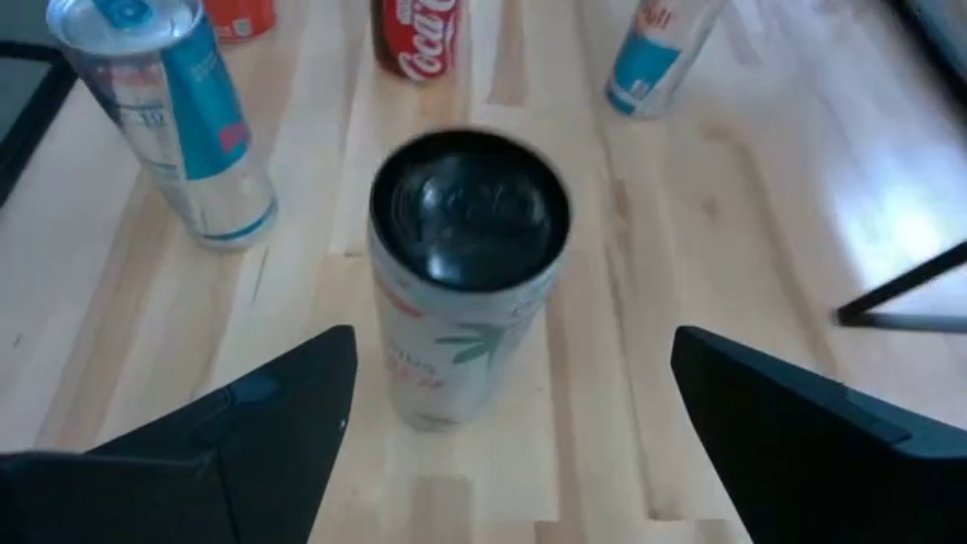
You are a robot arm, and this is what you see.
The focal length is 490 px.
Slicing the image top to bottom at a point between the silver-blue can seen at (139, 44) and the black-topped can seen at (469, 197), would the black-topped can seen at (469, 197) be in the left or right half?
right
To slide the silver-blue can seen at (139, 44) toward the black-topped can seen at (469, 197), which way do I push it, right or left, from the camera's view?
right
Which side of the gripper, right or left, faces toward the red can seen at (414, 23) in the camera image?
left
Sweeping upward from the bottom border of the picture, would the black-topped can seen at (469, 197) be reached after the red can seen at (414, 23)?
no
